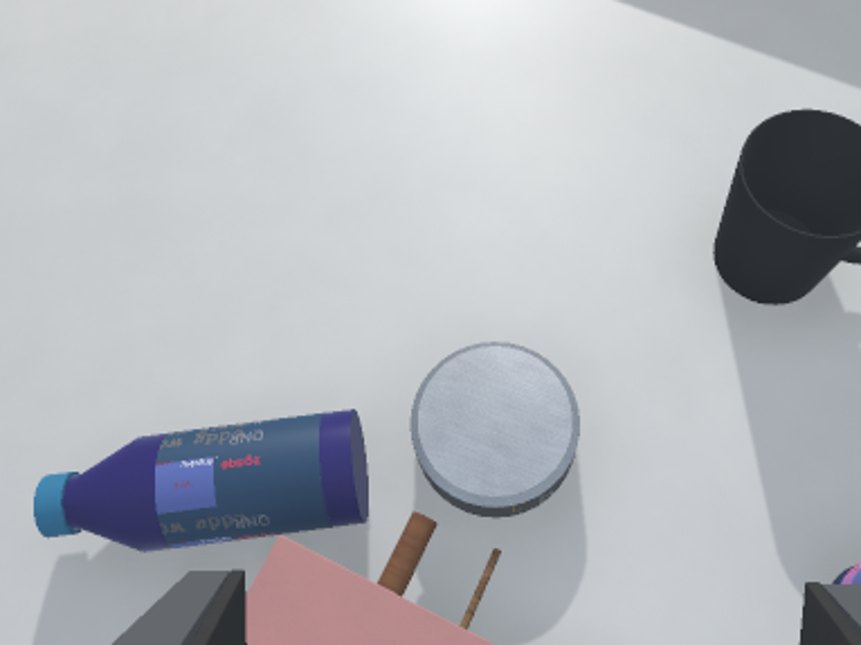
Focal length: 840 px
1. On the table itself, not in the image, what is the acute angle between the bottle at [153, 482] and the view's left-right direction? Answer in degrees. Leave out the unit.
6
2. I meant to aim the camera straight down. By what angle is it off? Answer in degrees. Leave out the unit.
24
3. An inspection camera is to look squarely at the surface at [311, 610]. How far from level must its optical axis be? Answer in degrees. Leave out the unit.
90
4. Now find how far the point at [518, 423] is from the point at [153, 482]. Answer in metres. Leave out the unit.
0.17
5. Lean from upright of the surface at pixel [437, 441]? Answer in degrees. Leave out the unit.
90
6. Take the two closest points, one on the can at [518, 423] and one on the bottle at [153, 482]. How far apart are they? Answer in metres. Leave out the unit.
0.03
